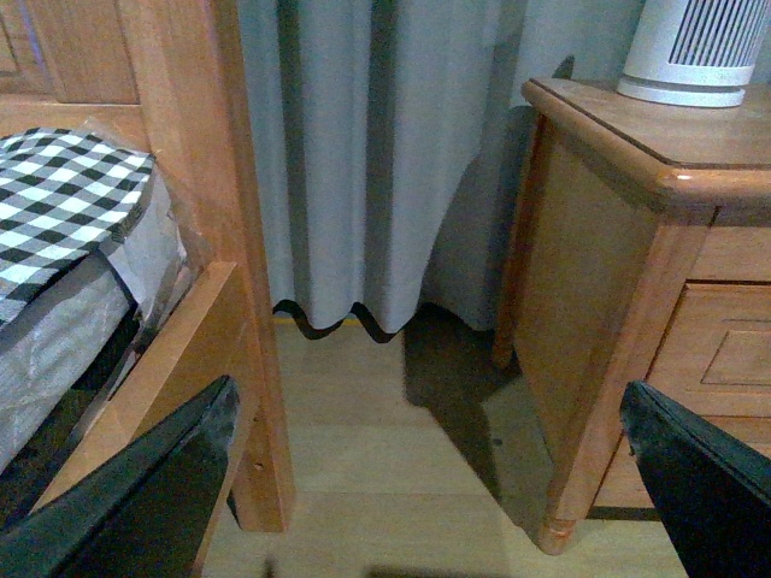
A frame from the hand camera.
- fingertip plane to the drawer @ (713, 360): 0.258 m
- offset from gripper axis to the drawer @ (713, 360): right: 0.282 m, down: 0.191 m
